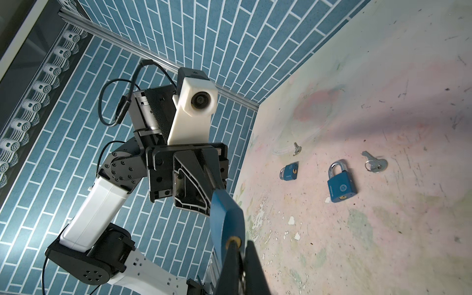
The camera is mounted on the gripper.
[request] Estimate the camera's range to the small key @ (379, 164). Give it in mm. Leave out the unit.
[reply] 226
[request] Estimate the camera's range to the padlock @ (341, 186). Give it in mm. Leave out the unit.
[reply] 254
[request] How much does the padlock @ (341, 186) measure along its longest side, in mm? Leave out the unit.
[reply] 65
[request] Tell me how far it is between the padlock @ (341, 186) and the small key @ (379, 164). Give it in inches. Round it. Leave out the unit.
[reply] 2
